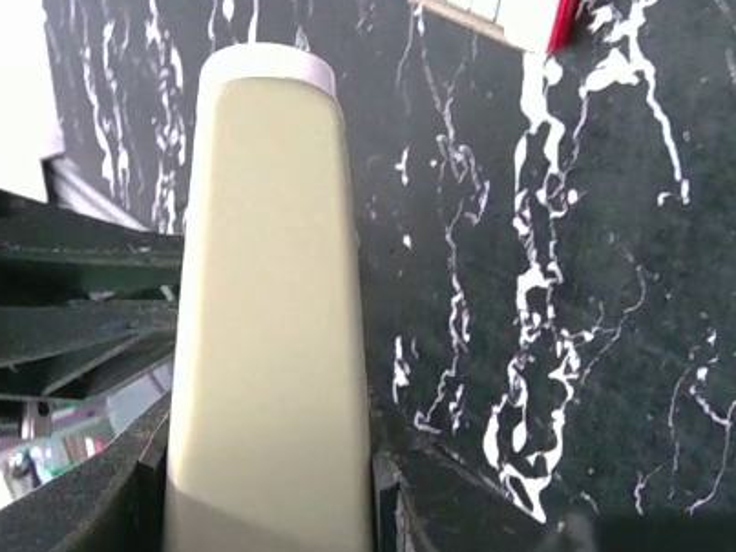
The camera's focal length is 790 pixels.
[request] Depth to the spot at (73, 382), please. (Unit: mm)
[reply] It's 260 millimetres away.
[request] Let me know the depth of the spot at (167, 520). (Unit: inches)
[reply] 4.0 inches, roughly.
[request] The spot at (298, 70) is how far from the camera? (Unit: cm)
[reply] I'd estimate 15.2 centimetres.
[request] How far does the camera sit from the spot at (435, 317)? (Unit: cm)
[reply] Somewhere near 36.5 centimetres.
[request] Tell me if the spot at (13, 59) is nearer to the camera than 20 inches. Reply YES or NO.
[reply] NO
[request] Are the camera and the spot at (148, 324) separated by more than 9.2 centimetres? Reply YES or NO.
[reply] YES
